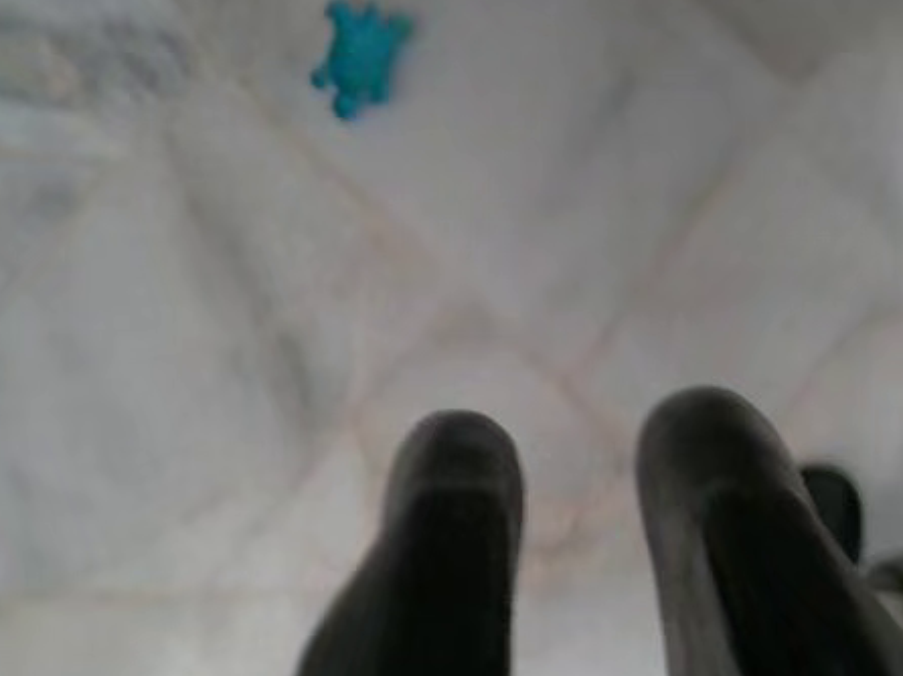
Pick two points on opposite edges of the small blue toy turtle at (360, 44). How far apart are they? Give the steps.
Actual size ≈ 9.0 cm
Opposite edges: (336, 115), (373, 6)
Apparent size = √((373 - 336)² + (115 - 6)²) = 115 px
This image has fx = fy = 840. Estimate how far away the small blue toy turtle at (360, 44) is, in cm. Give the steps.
Distance from the camera = focal length · actual size / apparent size = 840 · 9.0 / 115 = 65.7 cm
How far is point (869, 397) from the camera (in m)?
0.63
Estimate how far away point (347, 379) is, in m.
0.69
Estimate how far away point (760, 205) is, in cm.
63.1
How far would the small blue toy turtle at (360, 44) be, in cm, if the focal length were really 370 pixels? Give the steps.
Distance from the camera = focal length · actual size / apparent size = 370 · 9.0 / 115 = 29.0 cm
